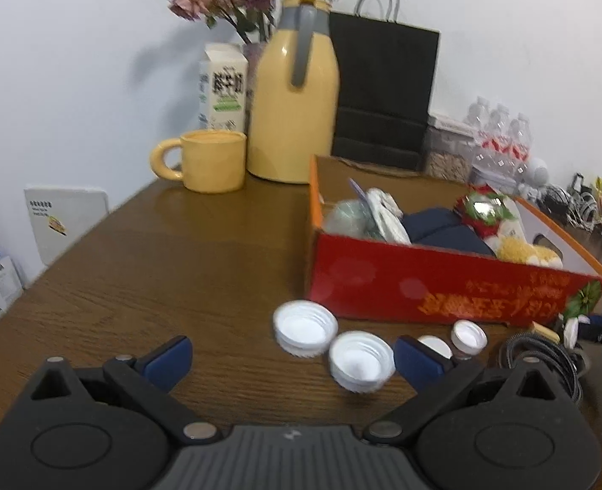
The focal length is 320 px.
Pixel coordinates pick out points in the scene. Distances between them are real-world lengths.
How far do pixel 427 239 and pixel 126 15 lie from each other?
2.903 feet

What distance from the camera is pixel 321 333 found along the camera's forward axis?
0.203 meters

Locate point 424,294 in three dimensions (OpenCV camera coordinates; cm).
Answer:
(9.2, 3.6, 22.2)

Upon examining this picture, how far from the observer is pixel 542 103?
0.602m

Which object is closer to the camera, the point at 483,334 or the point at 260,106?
the point at 483,334

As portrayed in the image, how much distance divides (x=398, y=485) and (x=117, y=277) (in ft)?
0.923

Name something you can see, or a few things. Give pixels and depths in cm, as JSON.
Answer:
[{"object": "yellow mug", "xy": [211, 161], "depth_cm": 42.0}]

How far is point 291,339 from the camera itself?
197 millimetres

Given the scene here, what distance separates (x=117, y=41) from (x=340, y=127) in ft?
2.115

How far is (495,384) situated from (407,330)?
16.1 cm

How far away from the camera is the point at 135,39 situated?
613 mm

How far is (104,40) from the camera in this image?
0.607 m

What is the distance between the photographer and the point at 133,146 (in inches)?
29.67

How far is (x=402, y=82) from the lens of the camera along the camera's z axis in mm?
545

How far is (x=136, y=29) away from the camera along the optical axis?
1.971 feet

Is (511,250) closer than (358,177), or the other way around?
(511,250)

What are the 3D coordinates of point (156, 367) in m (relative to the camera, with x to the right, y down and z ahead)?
(-0.053, 0.044, 0.101)

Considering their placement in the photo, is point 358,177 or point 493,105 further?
point 493,105
